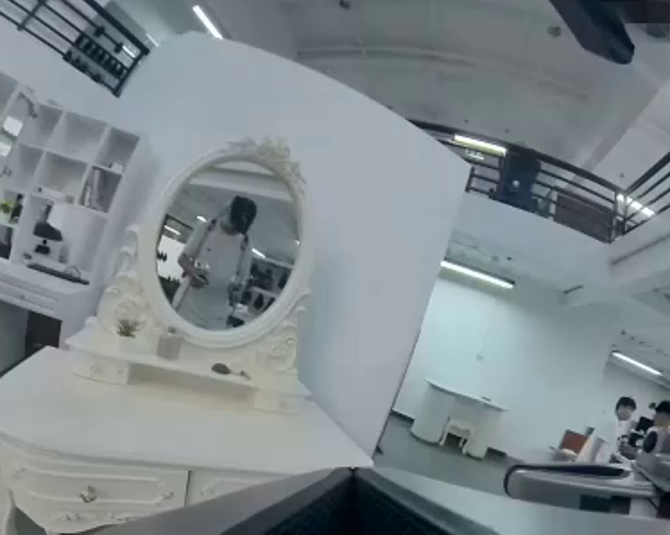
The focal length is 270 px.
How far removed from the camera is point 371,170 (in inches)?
54.29

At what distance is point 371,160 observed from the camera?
140.0 centimetres

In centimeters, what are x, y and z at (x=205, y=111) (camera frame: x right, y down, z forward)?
(-86.9, -108.3, 172.0)

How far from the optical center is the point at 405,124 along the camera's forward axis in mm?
1452

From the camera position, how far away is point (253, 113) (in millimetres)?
1671

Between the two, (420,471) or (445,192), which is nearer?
(445,192)

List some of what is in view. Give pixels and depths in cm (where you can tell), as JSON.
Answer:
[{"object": "small knob", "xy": [90, 494]}, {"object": "white dressing table", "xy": [174, 423], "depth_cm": 53.8}, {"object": "drawer", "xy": [137, 487], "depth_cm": 35.7}, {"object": "oval mirror", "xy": [231, 249]}]

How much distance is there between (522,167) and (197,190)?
12.436 ft

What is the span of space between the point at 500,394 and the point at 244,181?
3911 mm

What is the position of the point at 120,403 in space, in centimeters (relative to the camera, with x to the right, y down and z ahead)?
(-54.0, 30.4, 52.2)

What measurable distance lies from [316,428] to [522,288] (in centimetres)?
396.6

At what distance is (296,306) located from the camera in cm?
95.1

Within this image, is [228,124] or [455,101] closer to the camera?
[228,124]

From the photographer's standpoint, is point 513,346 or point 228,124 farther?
point 513,346

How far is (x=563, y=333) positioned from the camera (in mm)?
3128

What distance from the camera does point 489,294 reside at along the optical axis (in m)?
3.623

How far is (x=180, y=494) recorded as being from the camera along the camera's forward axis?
398 mm

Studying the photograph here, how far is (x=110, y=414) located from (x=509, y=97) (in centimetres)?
493.3
